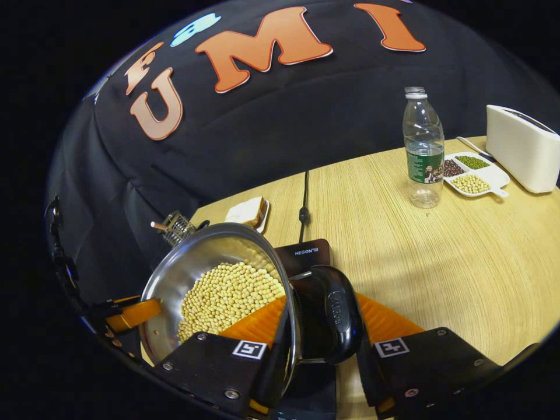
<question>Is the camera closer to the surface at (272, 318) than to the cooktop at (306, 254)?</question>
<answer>Yes.</answer>
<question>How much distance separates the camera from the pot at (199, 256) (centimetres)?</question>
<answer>24.6</answer>
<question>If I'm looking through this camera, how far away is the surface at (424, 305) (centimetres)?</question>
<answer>14.6</answer>
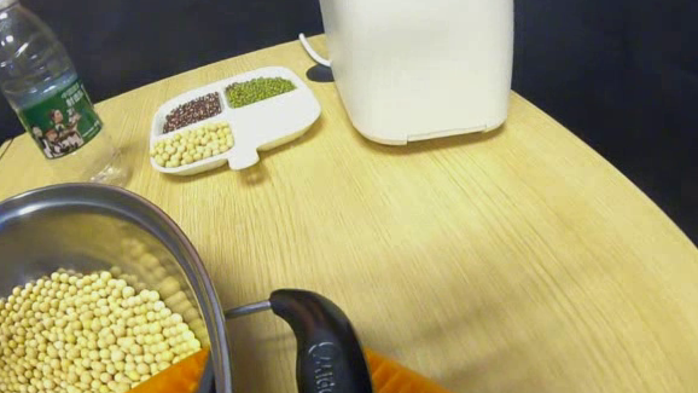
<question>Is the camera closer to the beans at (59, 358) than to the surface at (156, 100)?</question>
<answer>Yes.</answer>
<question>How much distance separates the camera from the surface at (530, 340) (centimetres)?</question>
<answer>16.4</answer>
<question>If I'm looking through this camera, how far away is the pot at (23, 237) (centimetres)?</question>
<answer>18.1</answer>
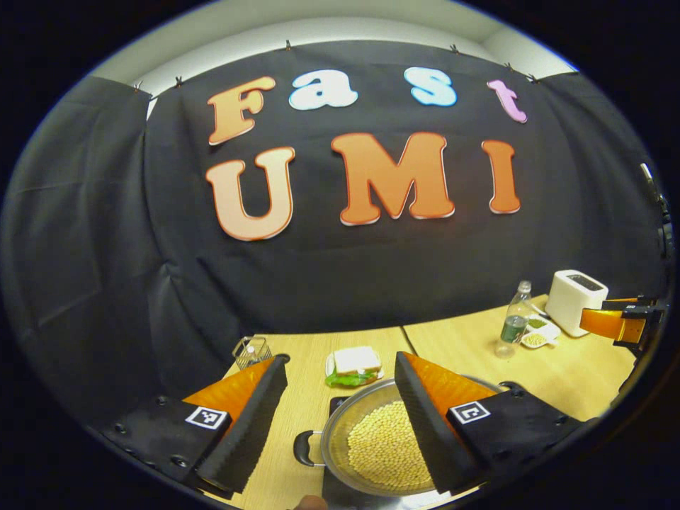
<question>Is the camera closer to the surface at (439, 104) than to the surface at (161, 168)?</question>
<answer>Yes.</answer>
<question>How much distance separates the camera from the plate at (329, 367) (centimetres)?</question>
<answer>54.6</answer>
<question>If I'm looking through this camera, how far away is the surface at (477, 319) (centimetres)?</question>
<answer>66.2</answer>
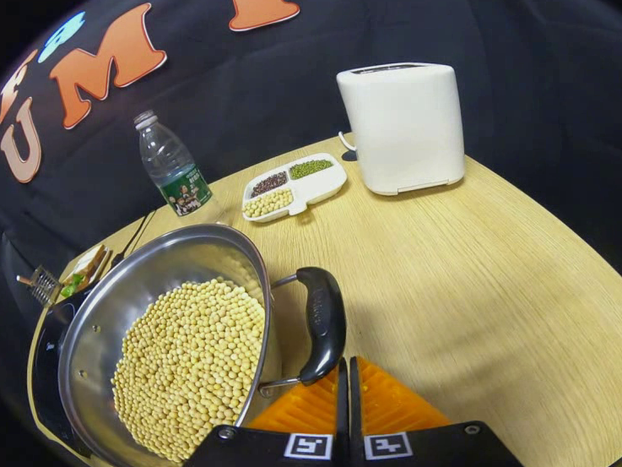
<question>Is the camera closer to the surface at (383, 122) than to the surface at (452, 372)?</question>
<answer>No.</answer>
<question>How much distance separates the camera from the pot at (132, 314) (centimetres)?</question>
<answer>26.3</answer>
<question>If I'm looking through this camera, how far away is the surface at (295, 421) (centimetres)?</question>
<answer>7.8</answer>
